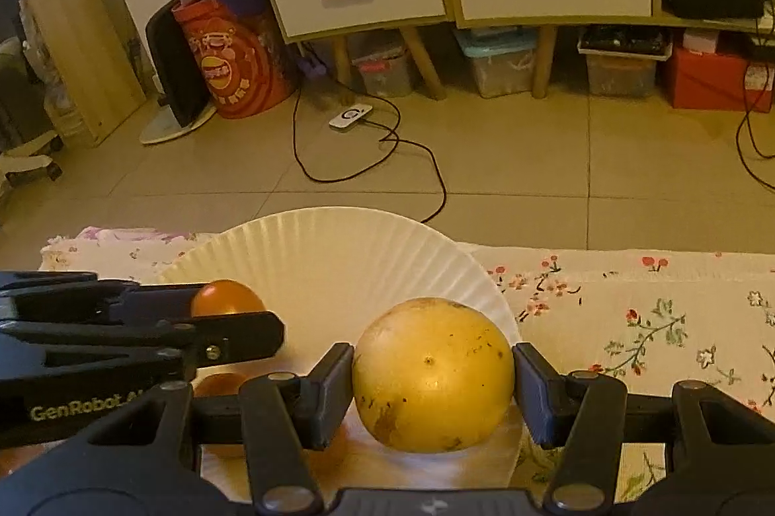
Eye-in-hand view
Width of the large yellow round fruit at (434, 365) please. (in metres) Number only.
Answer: 0.044
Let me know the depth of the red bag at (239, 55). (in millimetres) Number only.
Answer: 1111
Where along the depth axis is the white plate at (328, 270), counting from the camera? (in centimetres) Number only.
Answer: 24.5
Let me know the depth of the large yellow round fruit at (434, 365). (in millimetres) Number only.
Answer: 123
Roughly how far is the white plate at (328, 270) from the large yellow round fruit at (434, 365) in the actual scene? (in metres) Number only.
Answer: 0.134
